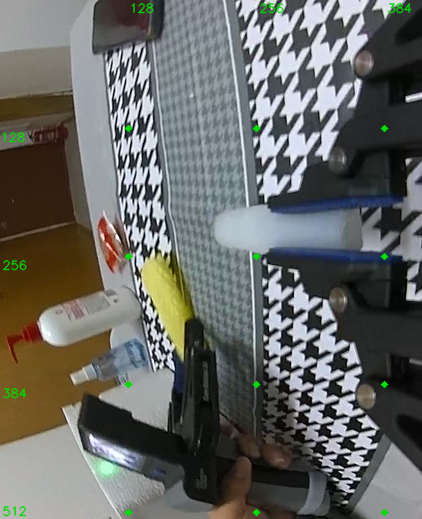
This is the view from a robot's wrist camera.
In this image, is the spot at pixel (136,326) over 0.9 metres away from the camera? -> no
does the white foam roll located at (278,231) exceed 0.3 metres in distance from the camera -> no
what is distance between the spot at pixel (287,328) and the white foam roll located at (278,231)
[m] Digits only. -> 0.119
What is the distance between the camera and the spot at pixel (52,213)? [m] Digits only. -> 3.499
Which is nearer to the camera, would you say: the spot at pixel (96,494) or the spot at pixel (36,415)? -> spot at pixel (96,494)
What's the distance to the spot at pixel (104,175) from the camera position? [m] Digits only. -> 0.418
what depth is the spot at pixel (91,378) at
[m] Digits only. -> 0.451
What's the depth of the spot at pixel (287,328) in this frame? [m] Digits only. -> 0.219
